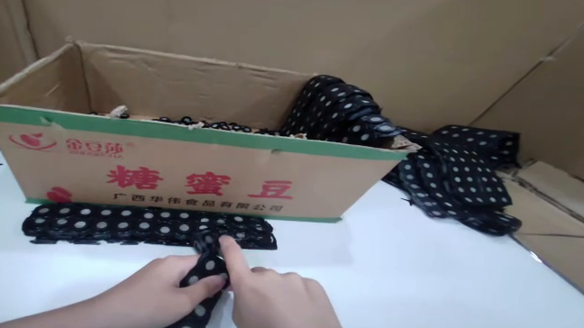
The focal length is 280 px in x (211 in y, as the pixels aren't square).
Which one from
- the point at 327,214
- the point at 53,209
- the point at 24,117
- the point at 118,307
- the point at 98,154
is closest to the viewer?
the point at 118,307

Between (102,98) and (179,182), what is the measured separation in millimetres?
325

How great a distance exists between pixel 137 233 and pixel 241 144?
0.171 metres

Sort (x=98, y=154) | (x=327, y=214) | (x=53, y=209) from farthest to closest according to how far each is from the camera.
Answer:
(x=327, y=214)
(x=53, y=209)
(x=98, y=154)

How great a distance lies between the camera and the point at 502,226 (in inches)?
19.91

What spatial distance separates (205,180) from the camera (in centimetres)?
28.9

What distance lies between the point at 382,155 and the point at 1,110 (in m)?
0.350

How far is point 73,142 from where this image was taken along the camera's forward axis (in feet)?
0.705

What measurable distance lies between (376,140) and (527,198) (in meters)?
0.455

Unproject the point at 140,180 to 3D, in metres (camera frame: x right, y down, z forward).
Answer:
(-0.157, 0.023, 0.270)

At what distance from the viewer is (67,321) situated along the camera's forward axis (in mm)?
144

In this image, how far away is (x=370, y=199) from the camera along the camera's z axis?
51.1cm

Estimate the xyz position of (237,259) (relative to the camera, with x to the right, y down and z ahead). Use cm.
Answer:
(-4.4, 10.8, 23.7)

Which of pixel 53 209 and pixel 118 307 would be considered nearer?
pixel 118 307

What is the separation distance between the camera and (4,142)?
19.7 cm

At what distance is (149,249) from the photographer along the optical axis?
272 millimetres

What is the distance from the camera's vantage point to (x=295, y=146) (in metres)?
0.280

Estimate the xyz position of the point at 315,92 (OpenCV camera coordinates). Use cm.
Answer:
(3.2, -14.8, 48.2)

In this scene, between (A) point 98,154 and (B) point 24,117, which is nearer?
(B) point 24,117

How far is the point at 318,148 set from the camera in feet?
0.951

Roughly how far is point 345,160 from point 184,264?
20.1cm

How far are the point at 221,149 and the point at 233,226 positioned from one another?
0.136m

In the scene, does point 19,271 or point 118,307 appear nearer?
point 118,307
